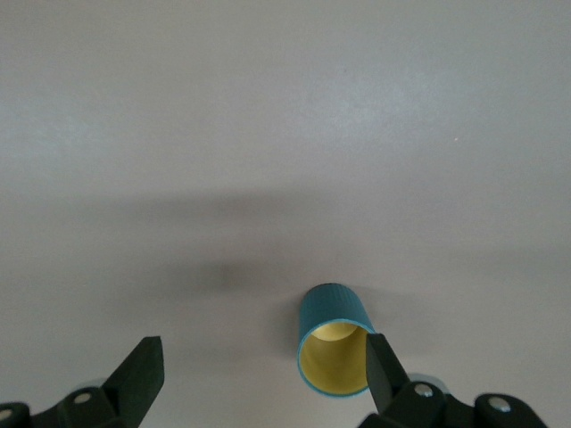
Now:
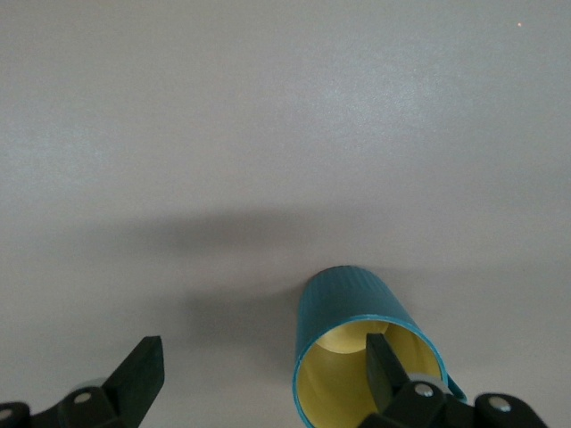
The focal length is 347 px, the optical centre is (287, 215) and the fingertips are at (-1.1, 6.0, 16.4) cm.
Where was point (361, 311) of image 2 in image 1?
[341, 316]
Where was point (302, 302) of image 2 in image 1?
[301, 306]
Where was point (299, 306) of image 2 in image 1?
[299, 309]
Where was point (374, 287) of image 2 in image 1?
[351, 299]
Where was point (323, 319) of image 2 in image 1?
[316, 319]
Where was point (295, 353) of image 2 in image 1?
[298, 339]
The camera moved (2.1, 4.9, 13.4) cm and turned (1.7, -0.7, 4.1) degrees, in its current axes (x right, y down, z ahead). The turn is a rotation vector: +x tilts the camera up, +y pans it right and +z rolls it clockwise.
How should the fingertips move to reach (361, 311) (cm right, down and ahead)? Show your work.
Same point in image 1: (341, 316)
Lens distortion: small, but the shift is too small to rely on once the turn is undone
Depth by eye ≈ 17.9 cm
Right of the camera = (x − centre x) × depth ÷ focal length = (361 − 287) × 17.9 ÷ 347 = 3.8 cm
Down from the camera = (y − centre y) × depth ÷ focal length = (311 − 215) × 17.9 ÷ 347 = 5.0 cm
From the fingertips = (right, down, depth) − fingertips = (3.8, 5.0, 17.9) − (-1.1, 6.0, 16.4) = (4.9, -1.0, 1.5) cm
Between the fingers? no
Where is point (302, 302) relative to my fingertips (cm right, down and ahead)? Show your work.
Same point in image 1: (301, 306)
Lens distortion: small
Without the rotation = (301, 306) rotated by (-1.7, 0.7, -4.1) degrees = (312, 316)
Shift in y = 316 − 302 = 14 px
Pixels from centre = 316 − 215 = 101 px
Depth = (focal length × move down − pixels from centre × move ahead) ÷ shift = (347 × 4.9 − 101 × 13.4) ÷ 14 = (1700.3 − 1353.4) ÷ 14 = 346.9 ÷ 14 = 24.8 cm
Right of the camera = (x − centre x) × depth ÷ focal length = (302 − 287) × 24.8 ÷ 347 = 1.1 cm
Down from the camera = (y − centre y) × depth ÷ focal length = (302 − 215) × 24.8 ÷ 347 = 6.2 cm
From the fingertips = (right, down, depth) − fingertips = (1.1, 6.2, 24.8) − (-1.1, 6.0, 16.4) = (2.2, 0.2, 8.4) cm
Between the fingers? no
